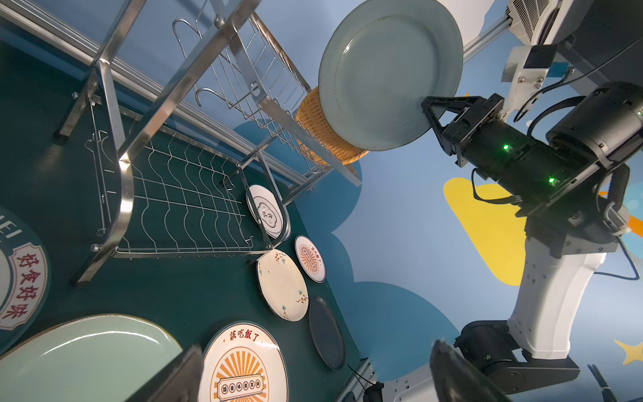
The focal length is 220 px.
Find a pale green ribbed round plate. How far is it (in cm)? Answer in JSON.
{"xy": [389, 73], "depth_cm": 35.5}
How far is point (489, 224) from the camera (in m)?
0.709
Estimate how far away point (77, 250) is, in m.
0.288
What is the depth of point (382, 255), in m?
0.827
